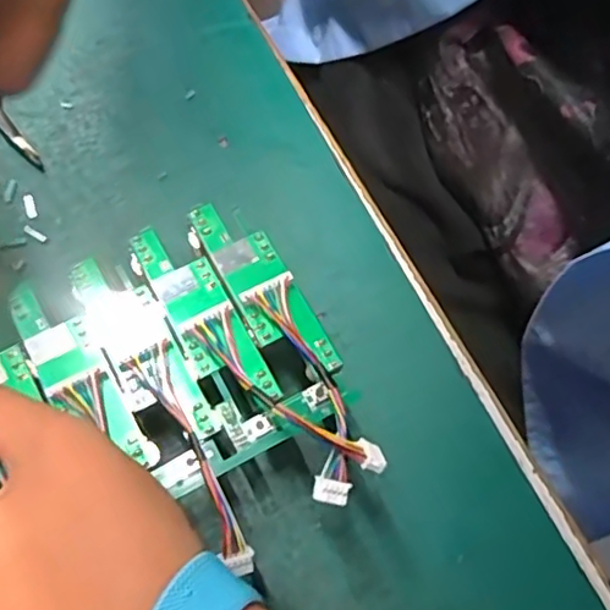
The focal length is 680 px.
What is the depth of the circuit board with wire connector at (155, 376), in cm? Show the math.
Edge pixels: (78, 262), (254, 567)
Actual size ~ 12.5 cm
Size in the image = sqrt((254 - 78)**2 + (567 - 262)**2) = 352 px
Depth = focal length * actual size / size in the image = 680 * 12.5 / 352 = 24.1 cm
